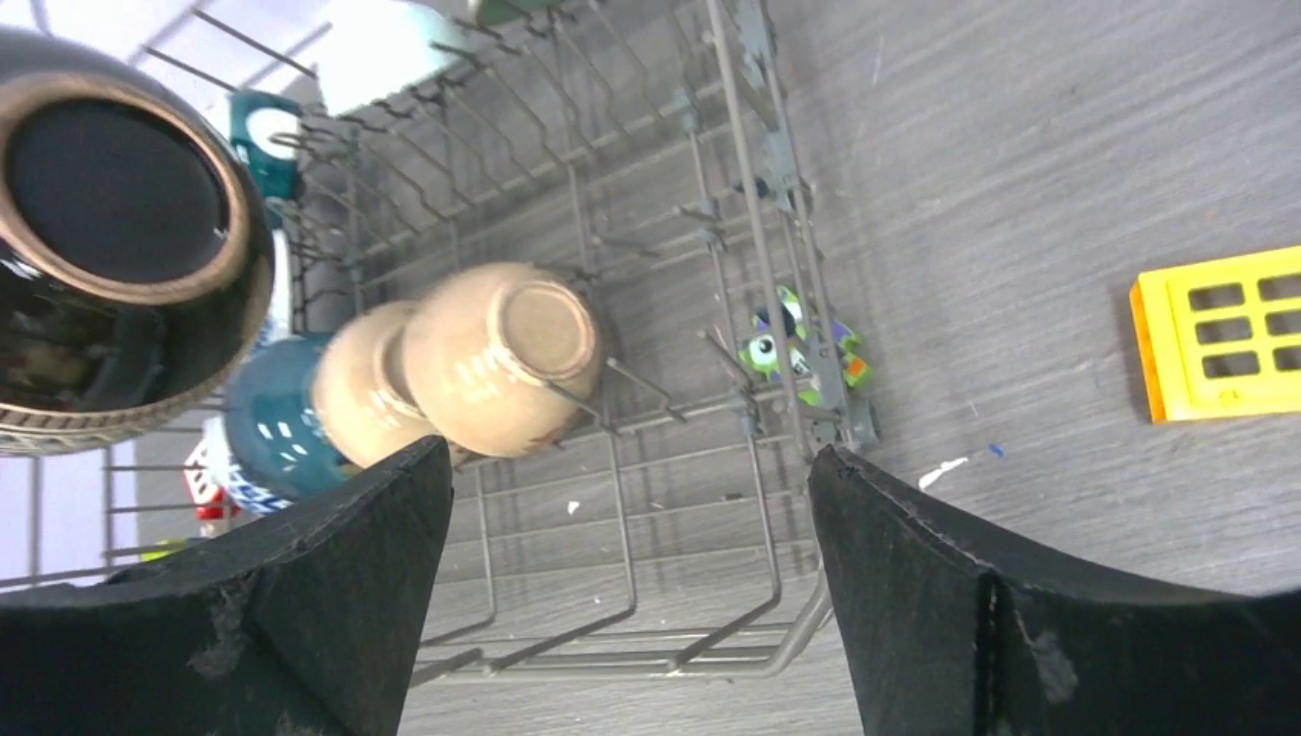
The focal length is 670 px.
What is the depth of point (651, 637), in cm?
41.3
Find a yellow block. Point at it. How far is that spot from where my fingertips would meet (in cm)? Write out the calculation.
Where the fingertips would meet: at (629, 456), depth ≈ 14.9 cm
Yellow block: at (1217, 307), depth ≈ 26.9 cm
Ahead = object depth − fingertip depth = 26.9 − 14.9 = 12.0 cm
Right of the fingertips ≈ 23.9 cm
Down from the fingertips ≈ -4.6 cm
Total distance = √(ahead² + right² + down²) = √(12.0² + 23.9² + (-4.6)²) = 27.1 cm
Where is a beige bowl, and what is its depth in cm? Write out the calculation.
Position in the image: (503, 336)
Opposite edges: (436, 424), (570, 289)
Size in the image = √((570 − 436)² + (424 − 289)²) = 190 px
Physical size ≈ 10.3 cm
Depth = focal length × physical size / size in the image = 670 × 10.3 / 190 = 36.3 cm
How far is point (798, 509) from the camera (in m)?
0.378
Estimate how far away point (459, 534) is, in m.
0.499
